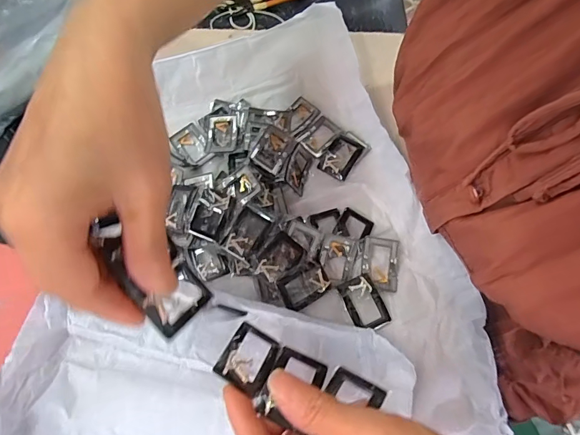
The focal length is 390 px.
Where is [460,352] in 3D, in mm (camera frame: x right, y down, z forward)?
(125, 99, 308)

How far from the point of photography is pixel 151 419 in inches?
10.36

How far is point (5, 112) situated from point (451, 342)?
0.46 m

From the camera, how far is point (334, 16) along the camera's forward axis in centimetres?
38.5

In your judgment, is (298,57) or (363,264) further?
(298,57)

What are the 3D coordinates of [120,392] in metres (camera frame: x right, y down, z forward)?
(-0.115, 0.117, 0.267)

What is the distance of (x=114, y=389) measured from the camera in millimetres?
268

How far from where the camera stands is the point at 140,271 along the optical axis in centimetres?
17.8

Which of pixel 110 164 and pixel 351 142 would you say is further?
pixel 351 142

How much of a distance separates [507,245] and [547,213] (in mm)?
33

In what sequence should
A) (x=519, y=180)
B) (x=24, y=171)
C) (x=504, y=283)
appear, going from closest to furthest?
(x=24, y=171) < (x=519, y=180) < (x=504, y=283)

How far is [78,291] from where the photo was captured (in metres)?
0.16

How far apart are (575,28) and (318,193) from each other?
0.685ft

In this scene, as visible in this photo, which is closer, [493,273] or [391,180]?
[493,273]

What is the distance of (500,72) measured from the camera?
0.22 m

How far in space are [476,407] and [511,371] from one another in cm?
10.9

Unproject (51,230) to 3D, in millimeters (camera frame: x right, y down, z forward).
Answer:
(-88, 5, 139)

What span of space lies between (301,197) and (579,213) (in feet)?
0.66

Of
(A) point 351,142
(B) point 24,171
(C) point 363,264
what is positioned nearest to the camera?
(B) point 24,171

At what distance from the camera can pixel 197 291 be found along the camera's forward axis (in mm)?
211

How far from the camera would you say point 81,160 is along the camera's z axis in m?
0.14

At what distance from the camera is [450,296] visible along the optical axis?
1.057 feet

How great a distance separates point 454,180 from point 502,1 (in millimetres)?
108
